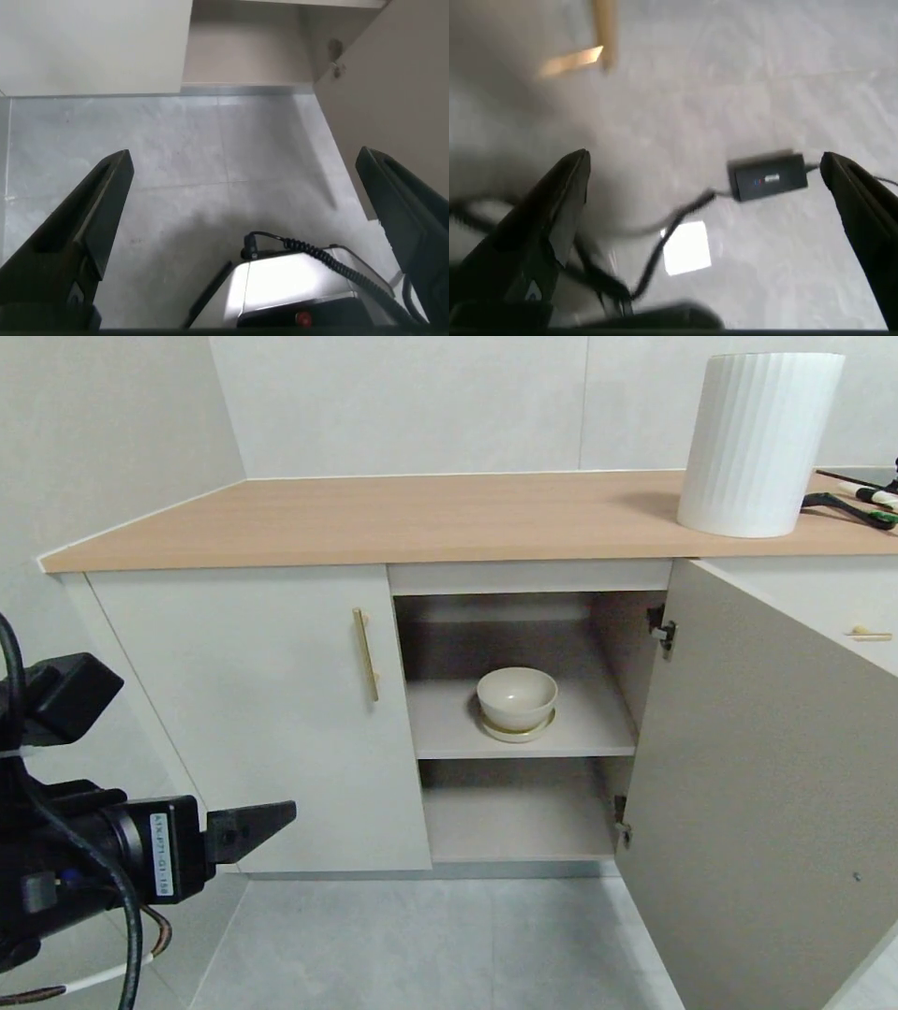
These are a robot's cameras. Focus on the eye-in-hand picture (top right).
- How far does the pale grey tiled floor @ column 874, row 74 lie from the point of view of this shot (m)?
- 0.876 m
- The surface at column 667, row 180 and the small black box @ column 766, row 175: distance (m)?
- 0.264 m
- For the log: distance between the surface at column 659, row 194 and the pale grey tiled floor @ column 874, row 74 (m)?
- 0.722 m
